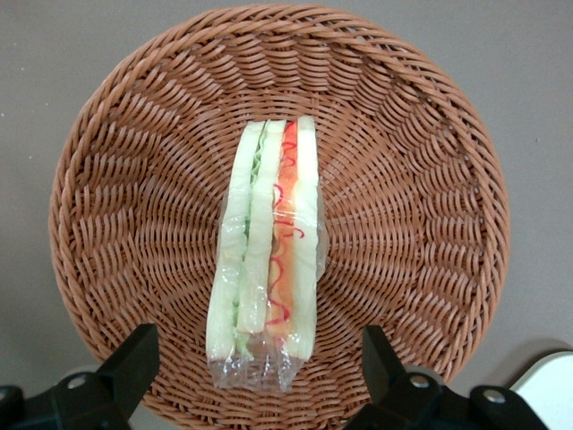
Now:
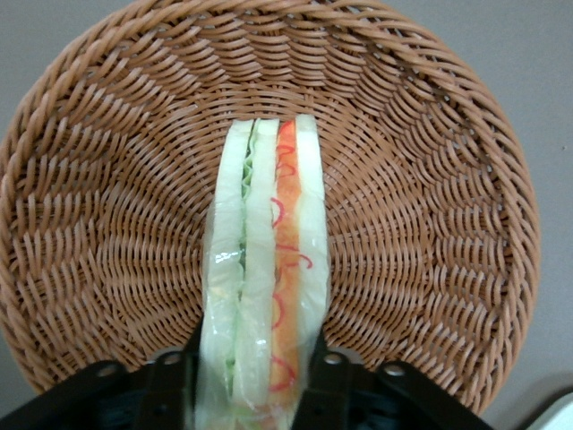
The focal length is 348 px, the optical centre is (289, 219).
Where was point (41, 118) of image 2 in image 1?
[97, 123]
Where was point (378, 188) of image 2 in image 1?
[375, 177]
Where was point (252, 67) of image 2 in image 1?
[266, 76]
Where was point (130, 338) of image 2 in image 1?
[163, 309]
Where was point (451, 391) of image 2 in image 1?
[439, 348]
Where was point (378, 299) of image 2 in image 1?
[376, 273]
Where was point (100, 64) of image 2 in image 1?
[144, 78]
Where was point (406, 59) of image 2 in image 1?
[394, 69]
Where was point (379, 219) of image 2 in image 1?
[376, 203]
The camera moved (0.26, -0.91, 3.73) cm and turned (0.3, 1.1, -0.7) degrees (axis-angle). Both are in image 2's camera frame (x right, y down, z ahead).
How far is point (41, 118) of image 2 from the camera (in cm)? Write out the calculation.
Match in image 1: (97, 123)
Lens distortion: small
Without the rotation = (97, 123) rotated by (-0.3, -1.1, 0.7) degrees = (90, 122)
Disparity in x = 90 - 41 = 49 px
Pixels from centre = 90 - 289 = -199 px
Depth = (focal length * move right - pixels from centre * move ahead) / disparity = (348 * 0.26 - (-199) * 3.73) / 49 = (90.48 - (-742.27)) / 49 = 832.75 / 49 = 17.0 cm
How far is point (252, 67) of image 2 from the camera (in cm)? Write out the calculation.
Match in image 1: (266, 76)
Lens distortion: small
Without the rotation = (266, 76) rotated by (-0.3, -1.1, 0.7) degrees = (261, 78)
Disparity in y = 78 - 67 = 11 px
Pixels from centre = 78 - 219 = -141 px
Depth = (focal length * move down - pixels from centre * move ahead) / disparity = (348 * (-0.91) - (-141) * 3.73) / 11 = (-316.68 - (-525.93)) / 11 = 209.25 / 11 = 19.0 cm
